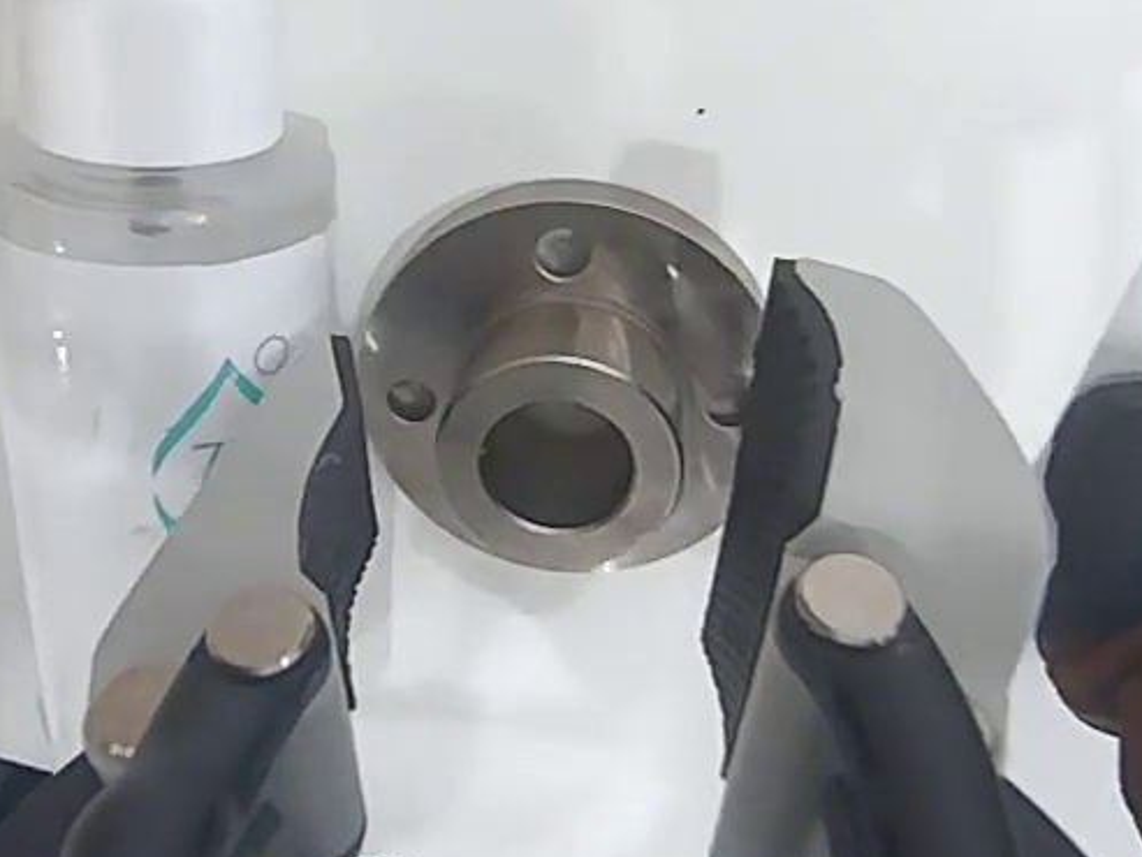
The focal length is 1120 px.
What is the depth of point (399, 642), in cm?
18.0
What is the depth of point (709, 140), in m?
0.14
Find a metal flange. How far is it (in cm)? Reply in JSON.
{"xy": [540, 374], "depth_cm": 12.3}
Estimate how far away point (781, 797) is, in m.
0.08
